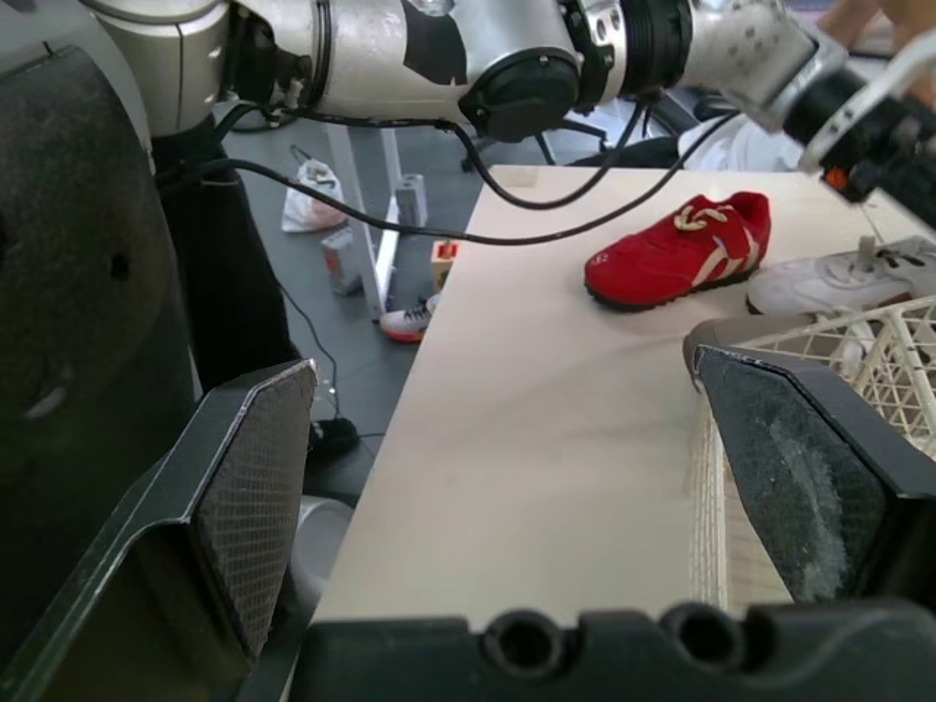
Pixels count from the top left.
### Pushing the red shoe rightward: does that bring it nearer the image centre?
No.

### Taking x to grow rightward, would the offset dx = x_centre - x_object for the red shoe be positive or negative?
Negative.

